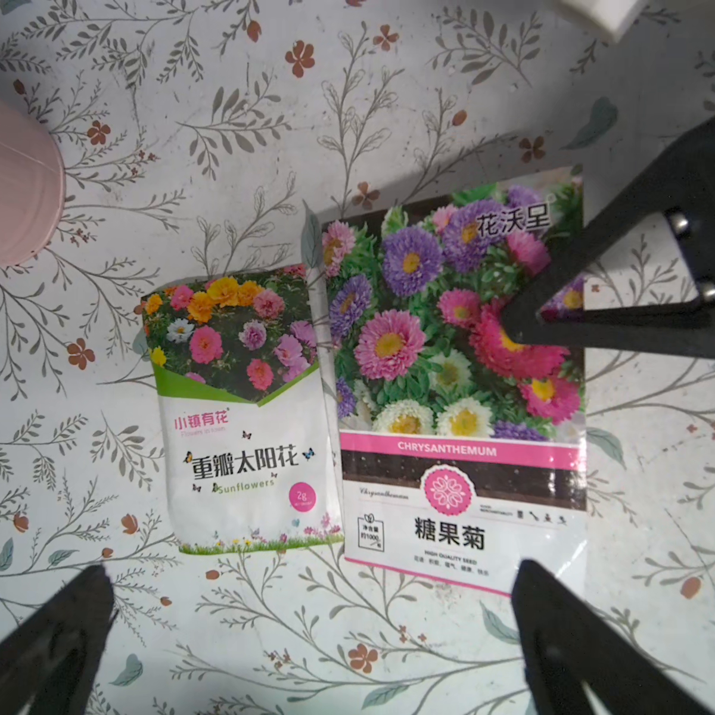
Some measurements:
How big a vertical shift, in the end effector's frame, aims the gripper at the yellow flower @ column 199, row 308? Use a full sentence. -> From the hand camera's perspective, the yellow flower @ column 199, row 308 is offset from the gripper centerline by 7 mm up.
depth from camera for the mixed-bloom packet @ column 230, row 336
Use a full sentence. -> The distance between the lens and the mixed-bloom packet @ column 230, row 336 is 229 mm.
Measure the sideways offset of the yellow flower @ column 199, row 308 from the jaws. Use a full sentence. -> The left/right displacement of the yellow flower @ column 199, row 308 relative to the tool tip is 60 mm left.
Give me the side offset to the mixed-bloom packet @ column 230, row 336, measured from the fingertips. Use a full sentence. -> The left/right displacement of the mixed-bloom packet @ column 230, row 336 relative to the tool tip is 42 mm left.
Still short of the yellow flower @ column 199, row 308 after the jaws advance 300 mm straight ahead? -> no
